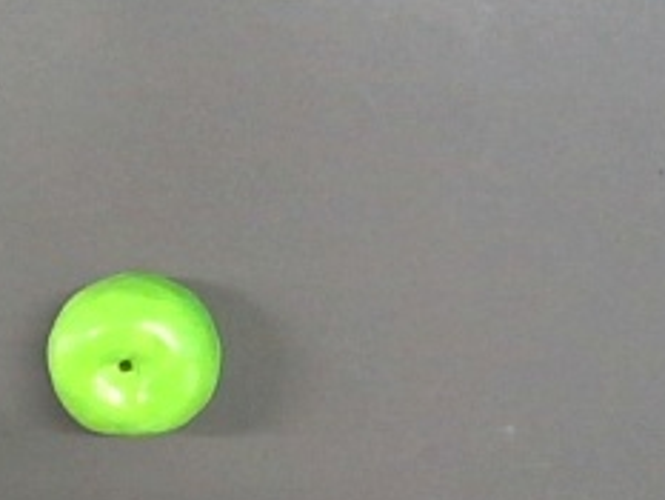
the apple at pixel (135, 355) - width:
8.0 cm
